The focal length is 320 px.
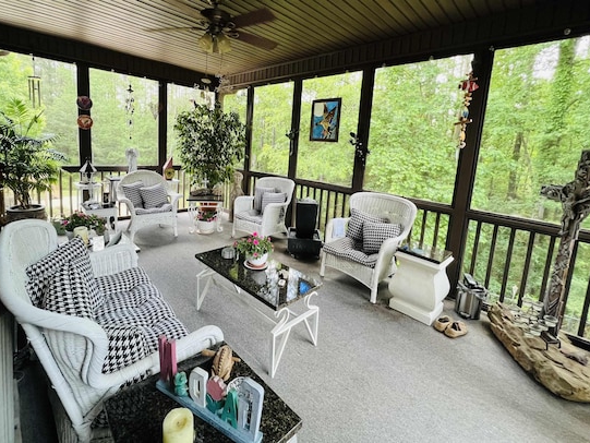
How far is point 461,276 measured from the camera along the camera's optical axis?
3686mm

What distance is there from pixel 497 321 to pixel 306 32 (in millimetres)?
3590

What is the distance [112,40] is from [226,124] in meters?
1.94

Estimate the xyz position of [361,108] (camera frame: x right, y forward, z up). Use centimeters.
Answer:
(85, 425, 146)

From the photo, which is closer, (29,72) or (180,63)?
(29,72)

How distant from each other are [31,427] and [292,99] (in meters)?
4.78

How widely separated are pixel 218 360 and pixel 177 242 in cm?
360

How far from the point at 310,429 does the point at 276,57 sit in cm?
480

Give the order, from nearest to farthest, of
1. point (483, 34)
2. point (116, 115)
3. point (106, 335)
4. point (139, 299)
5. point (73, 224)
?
point (106, 335), point (139, 299), point (73, 224), point (483, 34), point (116, 115)

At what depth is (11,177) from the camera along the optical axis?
386 centimetres

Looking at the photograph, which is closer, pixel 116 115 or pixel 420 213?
pixel 420 213

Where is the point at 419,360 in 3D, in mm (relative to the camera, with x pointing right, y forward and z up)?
(911, 2459, -1028)

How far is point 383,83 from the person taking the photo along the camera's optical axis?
4235 millimetres

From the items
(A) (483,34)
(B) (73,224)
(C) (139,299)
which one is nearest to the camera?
(C) (139,299)

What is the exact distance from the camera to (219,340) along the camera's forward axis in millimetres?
1631

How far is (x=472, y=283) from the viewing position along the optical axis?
10.5 ft

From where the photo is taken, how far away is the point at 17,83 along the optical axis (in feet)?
15.2

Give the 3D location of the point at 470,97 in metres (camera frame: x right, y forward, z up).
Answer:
(1.73, 3.34, 1.23)

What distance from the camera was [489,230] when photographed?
3612 mm

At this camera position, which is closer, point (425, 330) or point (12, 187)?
point (425, 330)

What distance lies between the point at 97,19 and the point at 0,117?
2016 millimetres

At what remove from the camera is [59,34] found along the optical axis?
4312mm

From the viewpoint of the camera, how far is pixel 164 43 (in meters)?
4.41
